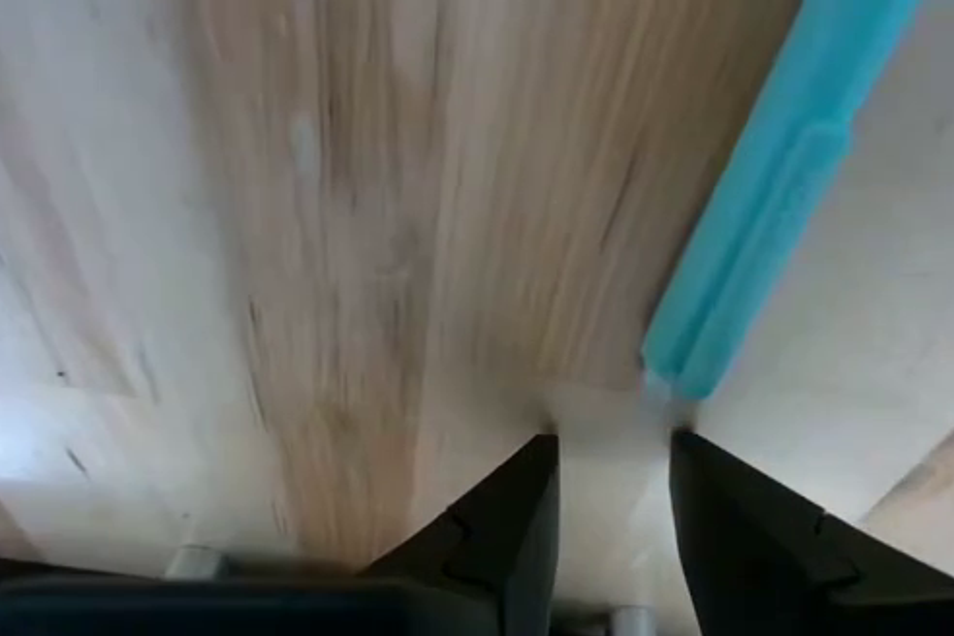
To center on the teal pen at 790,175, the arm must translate right.
